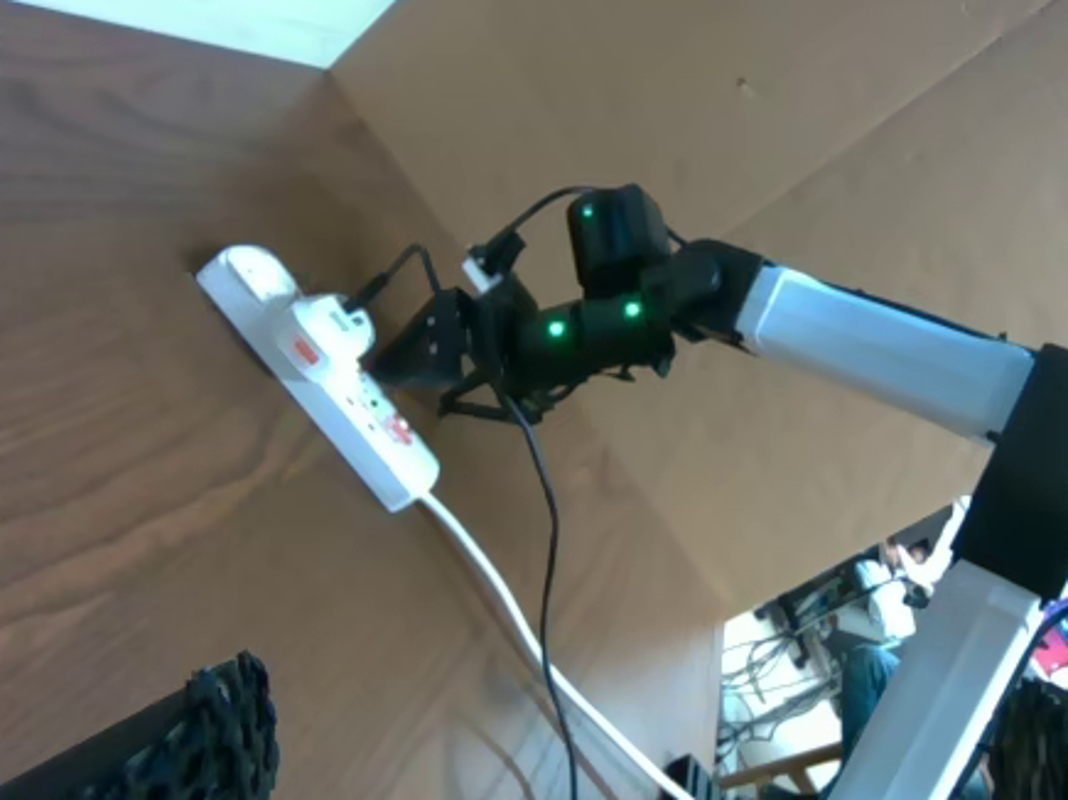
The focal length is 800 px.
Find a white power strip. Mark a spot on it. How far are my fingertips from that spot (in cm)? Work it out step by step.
Where the fingertips would meet: pixel (629, 722), depth: about 9.5 cm
White power strip: pixel (246, 280), depth: about 51.9 cm
Ahead = object depth - fingertip depth = 51.9 - 9.5 = 42.4 cm
Right of the fingertips: about -25.4 cm
Down from the fingertips: about -13.8 cm
Straight-line distance = sqrt(ahead^2 + right^2 + down^2) = sqrt(42.4^2 + (-25.4)^2 + (-13.8)^2) = 51.3 cm
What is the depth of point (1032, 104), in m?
0.79
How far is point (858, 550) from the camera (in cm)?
98.8
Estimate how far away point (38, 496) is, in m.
0.35
